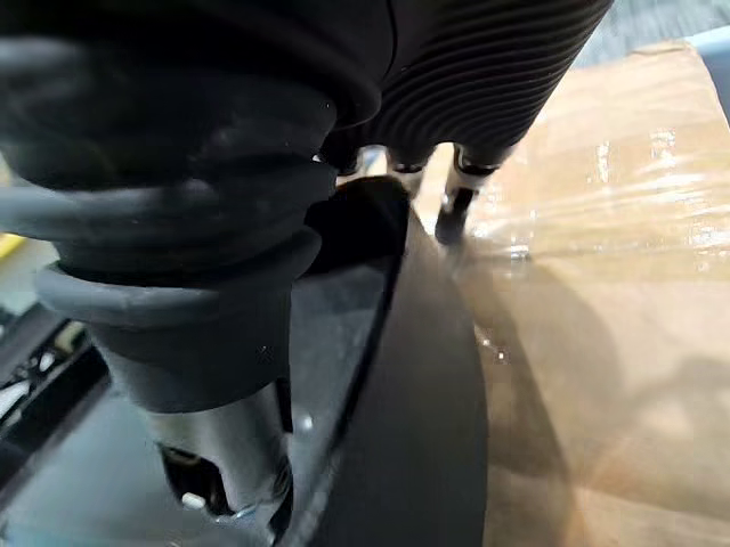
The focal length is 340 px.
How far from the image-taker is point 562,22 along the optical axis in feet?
0.19

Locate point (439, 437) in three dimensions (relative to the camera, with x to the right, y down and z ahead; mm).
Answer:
(22, 39, 92)

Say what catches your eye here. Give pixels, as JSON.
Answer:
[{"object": "cardboard box", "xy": [593, 343]}]

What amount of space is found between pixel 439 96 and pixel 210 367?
2.91 inches

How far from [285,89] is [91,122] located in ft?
0.09

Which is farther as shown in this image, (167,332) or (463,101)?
(463,101)

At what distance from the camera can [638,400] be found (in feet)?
0.39

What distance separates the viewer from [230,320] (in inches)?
2.38

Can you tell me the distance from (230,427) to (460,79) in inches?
3.35

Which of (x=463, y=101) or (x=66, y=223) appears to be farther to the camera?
(x=463, y=101)

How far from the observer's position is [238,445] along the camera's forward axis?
0.07 meters

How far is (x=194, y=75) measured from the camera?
45 millimetres

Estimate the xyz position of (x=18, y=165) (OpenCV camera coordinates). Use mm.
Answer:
(-45, -16, 45)

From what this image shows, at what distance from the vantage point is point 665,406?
0.11m

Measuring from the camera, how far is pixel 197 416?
0.07m

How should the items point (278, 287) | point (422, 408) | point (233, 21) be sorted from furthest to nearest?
point (422, 408) > point (278, 287) > point (233, 21)

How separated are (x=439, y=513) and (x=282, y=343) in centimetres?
5.6

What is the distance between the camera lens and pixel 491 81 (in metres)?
0.07
